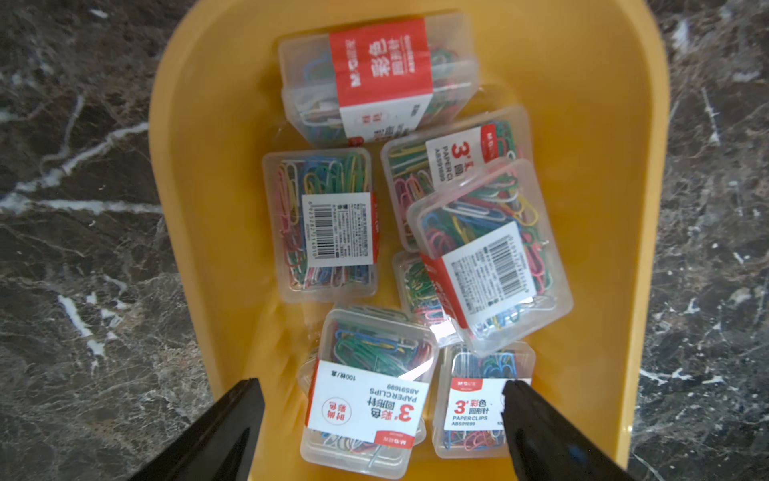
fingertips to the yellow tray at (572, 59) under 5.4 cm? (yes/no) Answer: no
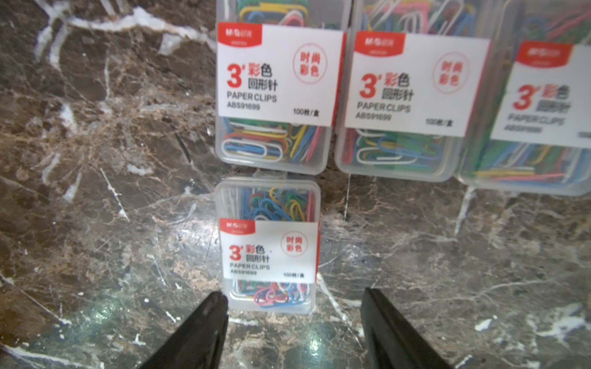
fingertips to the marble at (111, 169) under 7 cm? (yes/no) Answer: no
